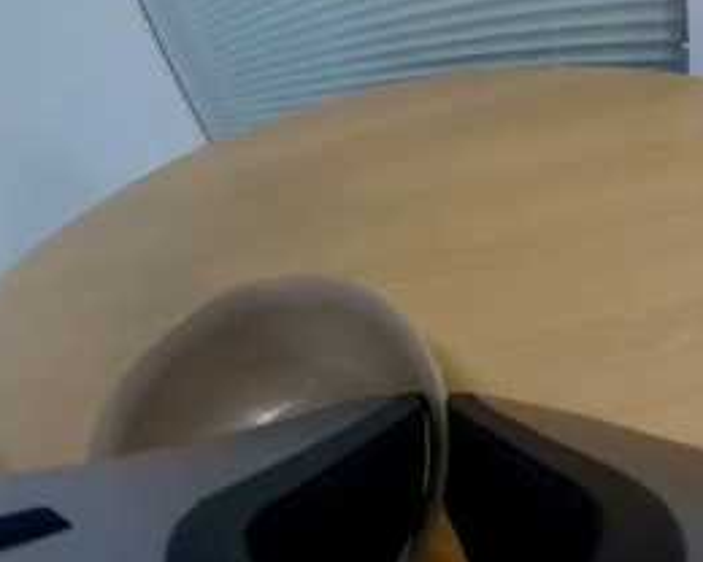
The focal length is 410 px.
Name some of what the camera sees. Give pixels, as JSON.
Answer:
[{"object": "small brown bowl", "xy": [263, 360]}]

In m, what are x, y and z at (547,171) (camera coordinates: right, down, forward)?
(0.118, -0.064, 0.221)

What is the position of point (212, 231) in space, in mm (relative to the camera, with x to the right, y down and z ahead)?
(-119, -39, 349)

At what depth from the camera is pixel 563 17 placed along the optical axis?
339 millimetres

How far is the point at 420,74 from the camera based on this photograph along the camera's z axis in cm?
51.5

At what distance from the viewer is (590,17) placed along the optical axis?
32.0cm

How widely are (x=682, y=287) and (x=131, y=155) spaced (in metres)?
1.124

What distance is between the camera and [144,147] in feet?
3.199

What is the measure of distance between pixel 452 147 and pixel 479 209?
0.274 feet

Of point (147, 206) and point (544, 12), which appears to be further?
point (147, 206)

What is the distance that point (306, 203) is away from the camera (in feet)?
1.027

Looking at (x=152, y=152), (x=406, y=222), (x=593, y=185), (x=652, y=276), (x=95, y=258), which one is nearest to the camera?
(x=652, y=276)

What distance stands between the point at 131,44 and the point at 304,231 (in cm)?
92.1

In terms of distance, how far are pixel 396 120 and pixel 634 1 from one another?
0.281m

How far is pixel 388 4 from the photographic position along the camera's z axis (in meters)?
0.464

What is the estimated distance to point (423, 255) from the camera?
21.9 cm

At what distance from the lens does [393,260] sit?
0.743 feet

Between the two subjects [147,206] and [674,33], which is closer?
[674,33]
